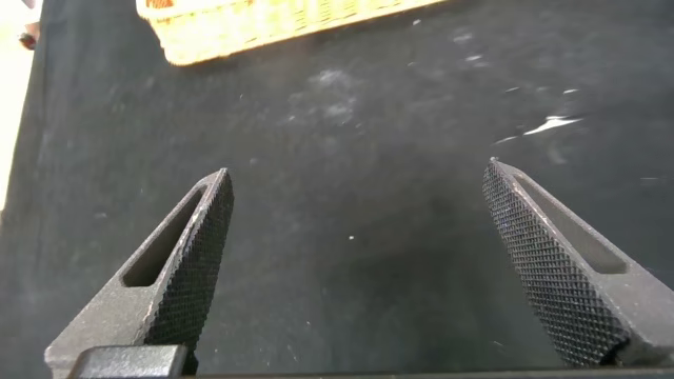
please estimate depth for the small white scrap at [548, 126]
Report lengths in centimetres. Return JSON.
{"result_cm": 32.8}
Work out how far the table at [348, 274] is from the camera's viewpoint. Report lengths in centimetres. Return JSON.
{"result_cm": 27.1}
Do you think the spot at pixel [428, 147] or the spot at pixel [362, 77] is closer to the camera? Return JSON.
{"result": "spot at pixel [428, 147]"}
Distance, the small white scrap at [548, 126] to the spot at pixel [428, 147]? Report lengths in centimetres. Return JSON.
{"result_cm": 12.0}
